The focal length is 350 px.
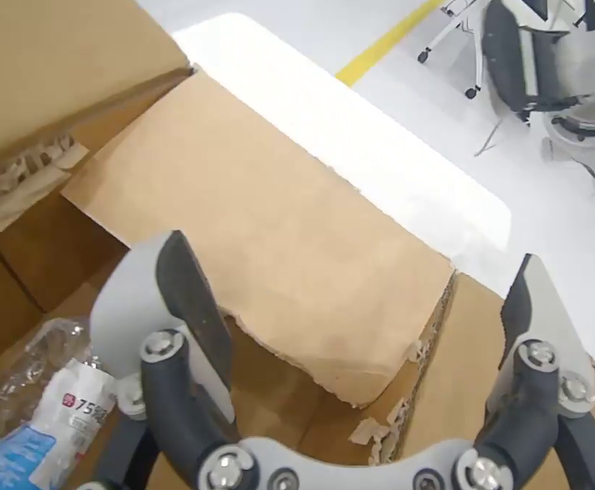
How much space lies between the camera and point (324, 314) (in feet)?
0.698

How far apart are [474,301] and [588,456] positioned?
16.7cm

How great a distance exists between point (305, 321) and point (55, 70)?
7.71 inches

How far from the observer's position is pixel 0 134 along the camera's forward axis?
0.183 m

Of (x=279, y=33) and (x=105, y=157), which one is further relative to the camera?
(x=279, y=33)

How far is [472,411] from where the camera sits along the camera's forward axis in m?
0.180

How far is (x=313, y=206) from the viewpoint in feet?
0.749

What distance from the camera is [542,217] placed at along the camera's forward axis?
1.816 metres

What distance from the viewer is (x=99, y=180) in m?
0.220

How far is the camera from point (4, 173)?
0.644 ft

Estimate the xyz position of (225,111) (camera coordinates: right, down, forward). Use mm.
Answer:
(-47, -88, 237)

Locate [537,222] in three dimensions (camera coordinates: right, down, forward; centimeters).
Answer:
(135.3, -13.0, 177.8)

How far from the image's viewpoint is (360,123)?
555 mm

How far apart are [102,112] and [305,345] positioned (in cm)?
18.1

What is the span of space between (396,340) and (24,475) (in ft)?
0.714

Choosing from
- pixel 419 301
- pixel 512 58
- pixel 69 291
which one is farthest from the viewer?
pixel 69 291

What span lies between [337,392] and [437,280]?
0.097 meters

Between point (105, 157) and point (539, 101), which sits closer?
point (539, 101)

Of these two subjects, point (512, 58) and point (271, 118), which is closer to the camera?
point (512, 58)

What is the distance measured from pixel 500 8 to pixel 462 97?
236.7 centimetres

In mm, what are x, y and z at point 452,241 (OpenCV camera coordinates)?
(229, -6, 490)

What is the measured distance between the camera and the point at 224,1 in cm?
179.6

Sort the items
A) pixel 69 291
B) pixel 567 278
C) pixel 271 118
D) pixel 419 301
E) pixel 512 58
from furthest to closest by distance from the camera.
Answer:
pixel 567 278, pixel 271 118, pixel 69 291, pixel 419 301, pixel 512 58
